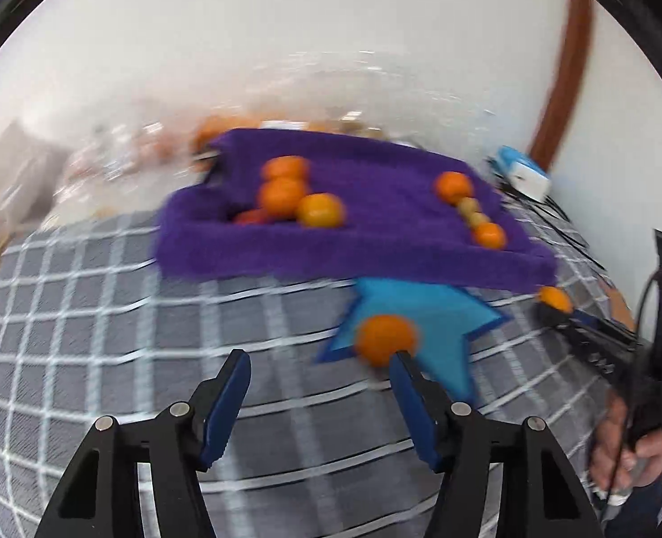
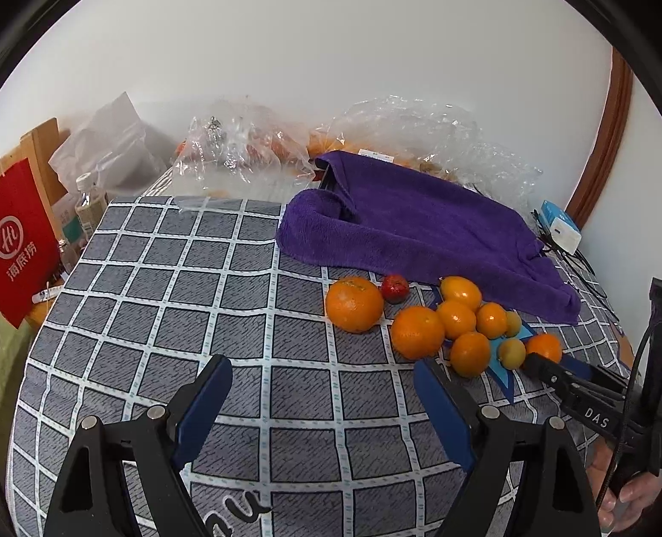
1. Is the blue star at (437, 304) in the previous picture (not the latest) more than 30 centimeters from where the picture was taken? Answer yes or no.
no
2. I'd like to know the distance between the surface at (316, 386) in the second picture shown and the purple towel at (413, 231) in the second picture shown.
about 21.1 centimeters
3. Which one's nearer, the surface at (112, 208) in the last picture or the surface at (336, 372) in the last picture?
the surface at (336, 372) in the last picture
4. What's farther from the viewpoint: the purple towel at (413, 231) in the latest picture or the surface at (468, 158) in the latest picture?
the surface at (468, 158) in the latest picture
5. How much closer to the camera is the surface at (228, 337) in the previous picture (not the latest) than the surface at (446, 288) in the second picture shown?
6.2 centimeters
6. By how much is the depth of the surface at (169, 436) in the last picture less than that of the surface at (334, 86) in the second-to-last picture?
30.3 centimeters
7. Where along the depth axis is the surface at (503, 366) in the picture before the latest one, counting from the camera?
about 16.4 centimeters
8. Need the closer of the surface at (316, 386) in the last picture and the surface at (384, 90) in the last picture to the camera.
the surface at (316, 386) in the last picture
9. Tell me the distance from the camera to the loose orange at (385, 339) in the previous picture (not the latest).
about 14.8 centimeters
